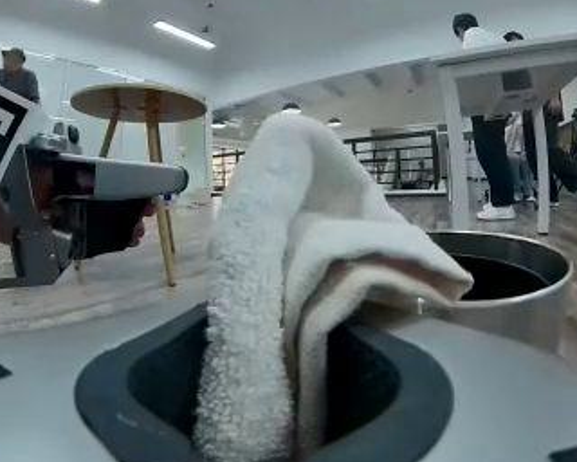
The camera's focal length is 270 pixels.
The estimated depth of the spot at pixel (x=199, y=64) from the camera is 5.07 metres.
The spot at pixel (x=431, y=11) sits 3.12 metres from the camera.
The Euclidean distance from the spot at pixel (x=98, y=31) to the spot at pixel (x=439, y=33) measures 5.70 metres.
